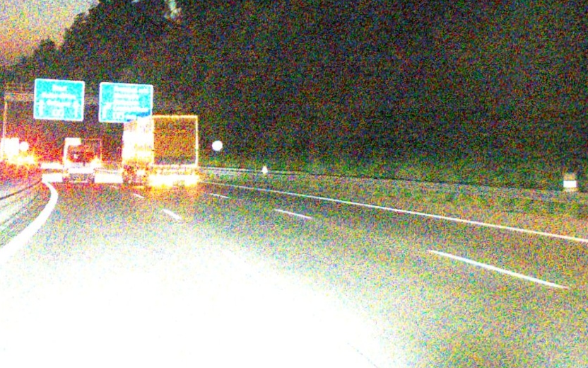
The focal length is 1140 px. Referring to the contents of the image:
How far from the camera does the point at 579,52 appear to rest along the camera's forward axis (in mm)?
39215

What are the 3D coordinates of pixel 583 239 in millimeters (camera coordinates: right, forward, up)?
(5864, 24060, -1067)

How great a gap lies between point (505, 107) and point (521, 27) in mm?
2991

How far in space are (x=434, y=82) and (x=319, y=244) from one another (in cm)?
3423

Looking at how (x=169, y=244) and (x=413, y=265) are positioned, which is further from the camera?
(x=169, y=244)

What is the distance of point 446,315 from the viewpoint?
1205 cm

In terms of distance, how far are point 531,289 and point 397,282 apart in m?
1.74

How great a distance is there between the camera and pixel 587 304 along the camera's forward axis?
13119mm

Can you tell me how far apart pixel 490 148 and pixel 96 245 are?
2817cm

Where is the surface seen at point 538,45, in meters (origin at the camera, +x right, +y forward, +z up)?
(8.31, 39.99, 4.51)

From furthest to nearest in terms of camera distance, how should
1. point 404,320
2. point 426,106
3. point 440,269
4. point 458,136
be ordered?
point 426,106 → point 458,136 → point 440,269 → point 404,320

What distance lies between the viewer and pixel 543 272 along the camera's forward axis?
55.4ft

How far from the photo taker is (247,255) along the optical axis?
64.3 ft

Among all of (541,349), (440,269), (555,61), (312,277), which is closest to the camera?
(541,349)

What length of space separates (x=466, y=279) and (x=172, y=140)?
153ft

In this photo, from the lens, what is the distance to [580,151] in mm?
39212

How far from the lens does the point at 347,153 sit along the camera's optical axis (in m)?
68.4

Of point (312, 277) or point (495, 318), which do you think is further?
point (312, 277)

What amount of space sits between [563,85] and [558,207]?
4.68 meters

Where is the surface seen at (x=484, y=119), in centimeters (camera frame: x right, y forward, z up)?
(774, 4774, 250)

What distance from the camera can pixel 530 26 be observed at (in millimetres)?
43971

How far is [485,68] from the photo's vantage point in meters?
46.7
